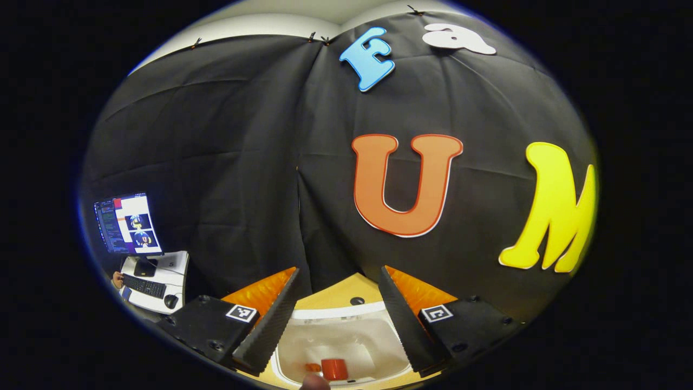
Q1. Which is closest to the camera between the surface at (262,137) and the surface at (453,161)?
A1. the surface at (453,161)

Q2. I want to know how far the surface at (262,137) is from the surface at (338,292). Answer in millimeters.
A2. 718 mm

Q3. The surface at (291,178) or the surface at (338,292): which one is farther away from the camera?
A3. the surface at (291,178)

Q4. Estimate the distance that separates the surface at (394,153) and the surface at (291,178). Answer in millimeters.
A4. 421 mm

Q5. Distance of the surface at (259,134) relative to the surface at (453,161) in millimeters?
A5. 644 mm

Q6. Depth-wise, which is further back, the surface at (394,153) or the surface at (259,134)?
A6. the surface at (259,134)

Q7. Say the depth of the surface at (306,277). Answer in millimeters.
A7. 792 mm

